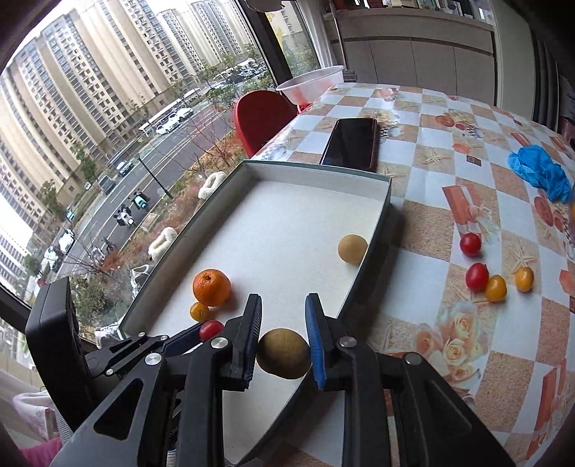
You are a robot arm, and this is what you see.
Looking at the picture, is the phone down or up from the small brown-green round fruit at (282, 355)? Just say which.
up

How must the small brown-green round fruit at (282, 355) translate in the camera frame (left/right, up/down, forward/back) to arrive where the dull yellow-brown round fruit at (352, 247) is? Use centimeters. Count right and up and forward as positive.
(+5.9, +4.9, +8.8)

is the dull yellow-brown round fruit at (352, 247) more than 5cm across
no

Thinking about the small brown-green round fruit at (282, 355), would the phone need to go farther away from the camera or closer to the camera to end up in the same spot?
closer

